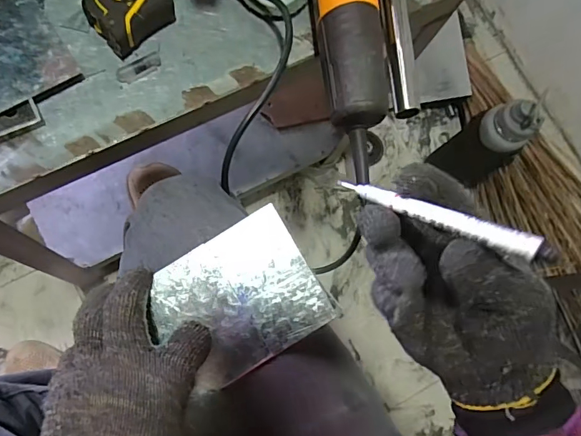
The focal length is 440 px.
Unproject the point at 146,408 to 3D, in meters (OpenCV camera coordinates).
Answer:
(-0.082, 0.108, 0.233)

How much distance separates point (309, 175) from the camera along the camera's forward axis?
100.9cm

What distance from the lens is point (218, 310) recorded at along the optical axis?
0.32 meters

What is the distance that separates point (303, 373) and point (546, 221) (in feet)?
2.72

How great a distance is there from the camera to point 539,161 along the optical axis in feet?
3.31

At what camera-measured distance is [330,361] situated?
338mm

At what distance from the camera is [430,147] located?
3.638 feet

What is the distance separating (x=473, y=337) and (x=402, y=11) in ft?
1.13

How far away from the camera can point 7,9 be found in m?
0.39

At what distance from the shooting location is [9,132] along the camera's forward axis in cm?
37.4

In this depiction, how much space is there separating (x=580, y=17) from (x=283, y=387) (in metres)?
1.17

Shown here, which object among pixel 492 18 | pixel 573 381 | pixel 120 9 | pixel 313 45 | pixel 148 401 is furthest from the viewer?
pixel 492 18

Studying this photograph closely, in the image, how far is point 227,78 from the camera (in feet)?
1.45

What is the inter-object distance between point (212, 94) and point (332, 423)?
316 millimetres

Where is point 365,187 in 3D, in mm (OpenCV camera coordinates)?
(45, -18, 282)

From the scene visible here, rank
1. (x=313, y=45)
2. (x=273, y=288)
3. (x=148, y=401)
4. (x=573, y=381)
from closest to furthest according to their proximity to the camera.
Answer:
(x=148, y=401) → (x=273, y=288) → (x=313, y=45) → (x=573, y=381)

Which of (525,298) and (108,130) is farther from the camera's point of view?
(108,130)

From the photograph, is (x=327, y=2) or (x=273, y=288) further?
(x=327, y=2)

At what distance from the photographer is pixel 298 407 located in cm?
32.2

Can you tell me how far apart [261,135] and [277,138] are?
0.03 meters

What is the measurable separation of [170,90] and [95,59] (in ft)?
0.25

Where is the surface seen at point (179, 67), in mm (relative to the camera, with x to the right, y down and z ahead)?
(-111, -147, 434)

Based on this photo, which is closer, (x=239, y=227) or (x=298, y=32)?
(x=239, y=227)
